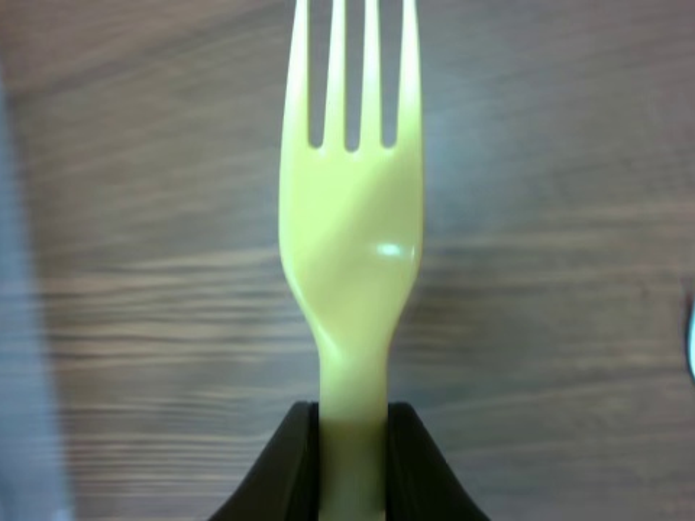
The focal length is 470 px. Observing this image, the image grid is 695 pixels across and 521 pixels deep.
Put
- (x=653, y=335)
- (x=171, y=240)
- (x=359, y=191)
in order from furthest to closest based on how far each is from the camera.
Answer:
(x=171, y=240) > (x=653, y=335) > (x=359, y=191)

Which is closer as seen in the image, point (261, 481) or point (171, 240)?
point (261, 481)

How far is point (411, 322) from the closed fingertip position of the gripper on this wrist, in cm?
13.1

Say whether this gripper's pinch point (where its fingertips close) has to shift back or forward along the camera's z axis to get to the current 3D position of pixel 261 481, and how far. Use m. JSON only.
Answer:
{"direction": "back", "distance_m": 0.032}

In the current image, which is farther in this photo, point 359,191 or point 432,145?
point 432,145

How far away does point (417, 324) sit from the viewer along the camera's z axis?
22.2cm

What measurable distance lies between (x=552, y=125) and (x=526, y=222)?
0.148 ft

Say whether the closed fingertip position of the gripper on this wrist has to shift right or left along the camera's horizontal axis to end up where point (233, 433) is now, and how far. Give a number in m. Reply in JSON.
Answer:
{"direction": "left", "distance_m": 0.057}

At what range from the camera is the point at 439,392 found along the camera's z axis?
0.222 m

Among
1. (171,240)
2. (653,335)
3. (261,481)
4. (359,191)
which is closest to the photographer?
(261,481)

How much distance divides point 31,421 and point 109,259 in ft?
0.328

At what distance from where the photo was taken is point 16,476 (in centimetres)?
25.4

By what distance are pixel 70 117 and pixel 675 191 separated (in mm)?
293

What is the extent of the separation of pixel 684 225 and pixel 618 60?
78 millimetres

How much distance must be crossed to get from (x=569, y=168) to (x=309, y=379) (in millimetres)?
157

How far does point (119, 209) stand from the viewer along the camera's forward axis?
24.0cm

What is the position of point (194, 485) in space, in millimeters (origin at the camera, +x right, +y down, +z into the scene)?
(-79, 116, 241)

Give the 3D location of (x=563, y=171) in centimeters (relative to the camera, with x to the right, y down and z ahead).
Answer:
(9.8, -4.0, 21.1)

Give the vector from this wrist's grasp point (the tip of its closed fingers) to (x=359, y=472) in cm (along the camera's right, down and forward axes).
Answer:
(0.2, 0.3, -1.3)

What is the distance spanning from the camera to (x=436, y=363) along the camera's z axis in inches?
8.74

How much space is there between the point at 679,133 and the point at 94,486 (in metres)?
0.334

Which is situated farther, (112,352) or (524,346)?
(112,352)

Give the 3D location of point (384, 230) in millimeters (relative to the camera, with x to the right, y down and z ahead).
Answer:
(8, -6, 96)

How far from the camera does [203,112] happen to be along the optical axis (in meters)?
0.232

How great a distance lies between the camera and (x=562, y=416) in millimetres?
215

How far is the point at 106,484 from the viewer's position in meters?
0.248

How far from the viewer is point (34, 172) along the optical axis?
24.5cm
